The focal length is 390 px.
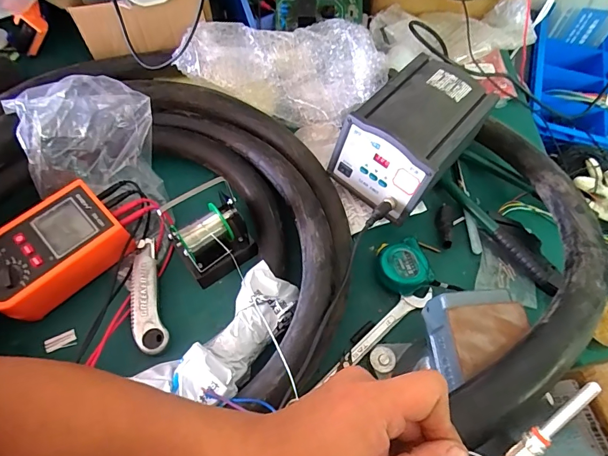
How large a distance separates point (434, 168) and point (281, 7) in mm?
437

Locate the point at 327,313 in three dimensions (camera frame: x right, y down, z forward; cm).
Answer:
(2.5, 8.9, 41.2)

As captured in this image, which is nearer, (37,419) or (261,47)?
(37,419)

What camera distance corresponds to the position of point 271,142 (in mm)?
579

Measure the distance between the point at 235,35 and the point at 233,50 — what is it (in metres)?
0.021

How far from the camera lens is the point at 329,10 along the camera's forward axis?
2.295ft

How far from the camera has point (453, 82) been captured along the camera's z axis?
520mm

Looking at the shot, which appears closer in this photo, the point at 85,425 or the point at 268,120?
the point at 85,425

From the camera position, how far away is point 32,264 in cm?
45.4

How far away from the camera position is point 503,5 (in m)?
0.704

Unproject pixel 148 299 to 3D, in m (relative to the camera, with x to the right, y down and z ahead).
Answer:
(-0.188, 0.087, 0.477)

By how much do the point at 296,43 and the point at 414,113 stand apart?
0.226m

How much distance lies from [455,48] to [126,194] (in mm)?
592

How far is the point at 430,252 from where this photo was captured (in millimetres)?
544

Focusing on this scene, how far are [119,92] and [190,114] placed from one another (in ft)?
0.332

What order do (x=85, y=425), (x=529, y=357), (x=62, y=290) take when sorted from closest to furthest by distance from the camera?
(x=85, y=425) → (x=529, y=357) → (x=62, y=290)

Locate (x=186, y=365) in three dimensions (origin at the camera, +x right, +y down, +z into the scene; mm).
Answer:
(-120, 140, 403)

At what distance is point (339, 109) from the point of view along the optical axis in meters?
0.595

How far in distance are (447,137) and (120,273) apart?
1.464ft

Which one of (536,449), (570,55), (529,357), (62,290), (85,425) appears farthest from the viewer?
(570,55)

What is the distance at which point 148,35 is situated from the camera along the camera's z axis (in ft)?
2.277

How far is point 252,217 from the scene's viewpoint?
0.532m
